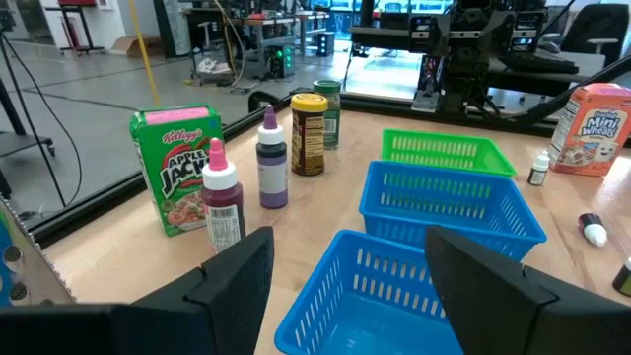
Assuming grippers parked at each side edge of the image and the closer one picks things up, will the left gripper pick up the green basket at [467, 153]?
(1) no (2) yes
(1) no
Which way would a fan aimed from the small red bottle at [222, 190] at the white cap at [595, 232] push the air, left or right as seen by the camera?
(1) left (2) right
(2) right
